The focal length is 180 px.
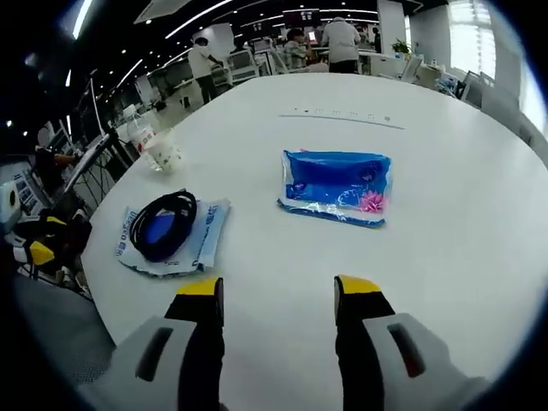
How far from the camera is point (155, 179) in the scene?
33.7 cm

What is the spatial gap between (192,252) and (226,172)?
0.145 meters

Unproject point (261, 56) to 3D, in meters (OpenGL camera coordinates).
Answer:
(-0.274, 2.625, -2.463)

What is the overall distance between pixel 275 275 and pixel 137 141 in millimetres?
376

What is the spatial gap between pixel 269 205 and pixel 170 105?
5462 millimetres

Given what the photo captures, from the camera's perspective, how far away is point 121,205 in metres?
0.310

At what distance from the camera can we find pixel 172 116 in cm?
353.3

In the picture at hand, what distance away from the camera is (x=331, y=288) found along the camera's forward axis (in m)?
0.144

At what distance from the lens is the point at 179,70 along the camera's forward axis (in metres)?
3.507

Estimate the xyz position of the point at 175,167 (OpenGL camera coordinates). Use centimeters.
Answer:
(-20.5, 7.2, -32.5)

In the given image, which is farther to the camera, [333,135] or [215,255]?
[333,135]

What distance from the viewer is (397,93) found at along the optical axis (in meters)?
0.439

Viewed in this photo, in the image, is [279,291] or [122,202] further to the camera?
[122,202]

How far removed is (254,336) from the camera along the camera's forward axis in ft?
0.416

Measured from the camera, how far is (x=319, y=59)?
1852mm

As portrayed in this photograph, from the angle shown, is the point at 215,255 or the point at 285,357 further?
the point at 215,255

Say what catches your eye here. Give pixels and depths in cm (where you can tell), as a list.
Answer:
- black cable coil (164, 224)
- table (445, 257)
- blue tissue pack (336, 187): 20.6 cm
- pale blue pouch (201, 244): 19.0 cm

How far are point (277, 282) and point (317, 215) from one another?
0.085 meters
